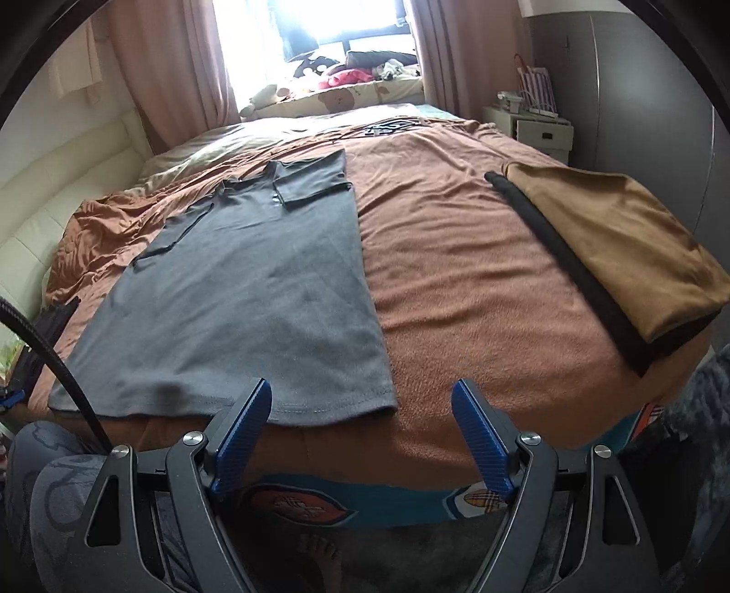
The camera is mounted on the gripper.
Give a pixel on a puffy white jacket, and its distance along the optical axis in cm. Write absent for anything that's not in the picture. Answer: absent
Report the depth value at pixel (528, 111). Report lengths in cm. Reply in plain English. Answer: The photo places pixel (528, 111) at a depth of 114.1 cm.
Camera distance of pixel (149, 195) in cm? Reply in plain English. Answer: Pixel (149, 195) appears at a camera distance of 100.6 cm.
